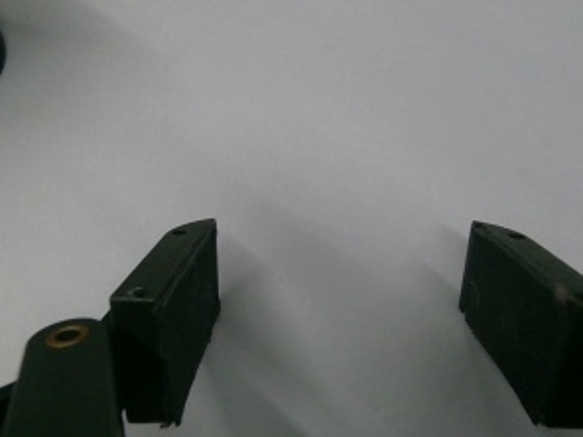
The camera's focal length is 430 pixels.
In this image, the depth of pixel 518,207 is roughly 11.9 cm.
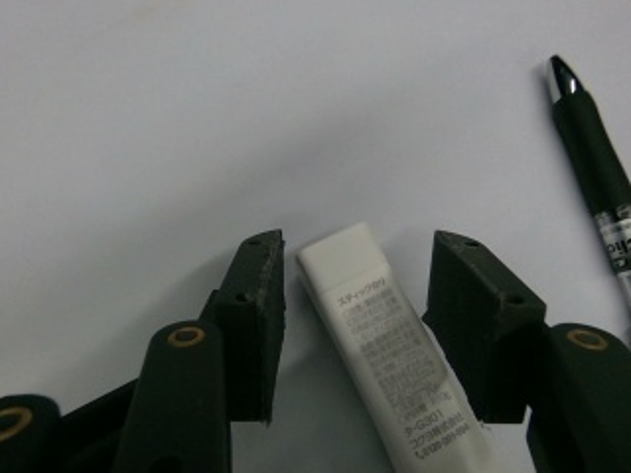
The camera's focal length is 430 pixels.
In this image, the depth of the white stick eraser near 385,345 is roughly 9.8 cm.
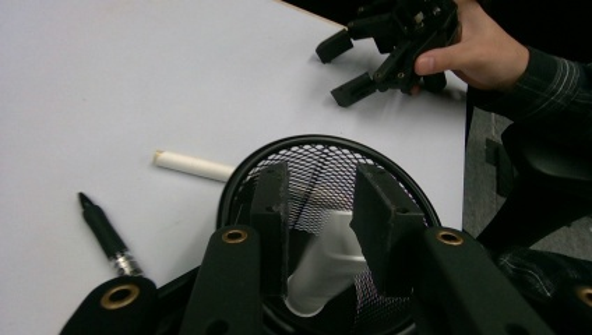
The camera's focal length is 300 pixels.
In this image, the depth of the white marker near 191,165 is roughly 22.5 cm.
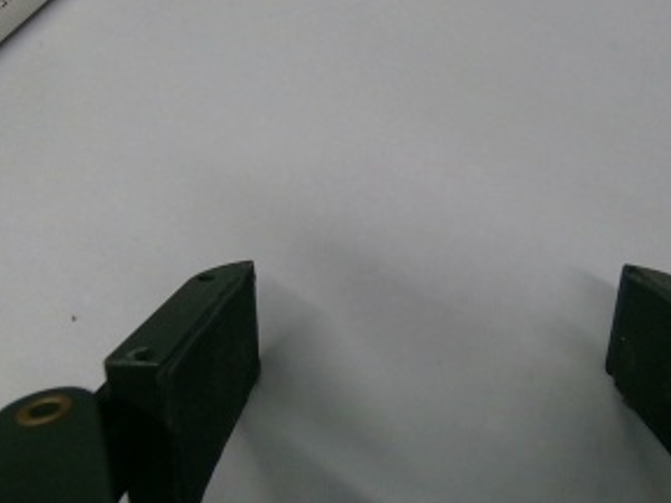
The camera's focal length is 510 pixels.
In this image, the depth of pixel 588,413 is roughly 9.4 cm.
